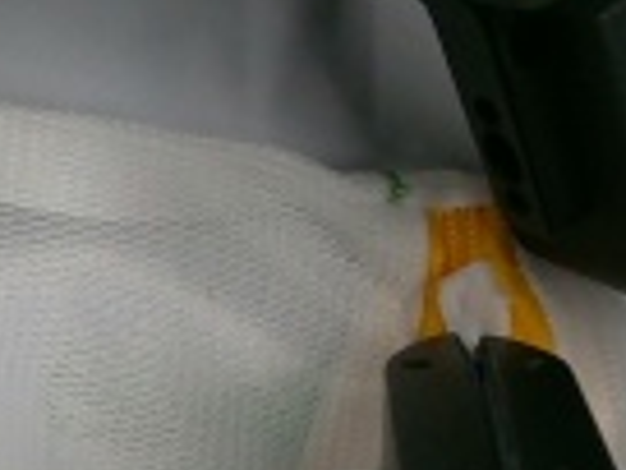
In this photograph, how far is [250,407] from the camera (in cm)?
10.8

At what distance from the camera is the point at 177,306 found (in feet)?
0.359

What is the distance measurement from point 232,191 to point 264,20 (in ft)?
0.073

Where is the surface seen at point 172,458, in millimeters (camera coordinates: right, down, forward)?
(-15, 24, 105)

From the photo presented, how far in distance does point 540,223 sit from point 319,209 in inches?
1.02

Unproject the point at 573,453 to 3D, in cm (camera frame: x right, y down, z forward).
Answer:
(1.8, 1.5, 6.8)

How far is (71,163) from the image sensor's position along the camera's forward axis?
0.112 meters

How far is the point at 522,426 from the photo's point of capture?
73mm

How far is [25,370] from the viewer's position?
10.5cm

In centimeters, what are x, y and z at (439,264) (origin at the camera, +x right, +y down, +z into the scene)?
(1.5, 0.4, 11.4)

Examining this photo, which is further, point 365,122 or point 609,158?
point 365,122

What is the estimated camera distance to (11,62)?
0.377ft

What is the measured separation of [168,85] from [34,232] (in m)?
0.023

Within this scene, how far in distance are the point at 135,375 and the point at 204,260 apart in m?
0.015

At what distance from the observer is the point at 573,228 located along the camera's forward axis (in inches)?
3.96

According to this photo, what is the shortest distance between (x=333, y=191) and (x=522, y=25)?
3.3 centimetres

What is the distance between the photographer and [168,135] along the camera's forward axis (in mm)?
114

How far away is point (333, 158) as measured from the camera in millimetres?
119

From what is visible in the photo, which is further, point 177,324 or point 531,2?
point 177,324

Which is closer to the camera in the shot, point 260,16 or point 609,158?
point 609,158

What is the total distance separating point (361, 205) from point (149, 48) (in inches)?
1.18
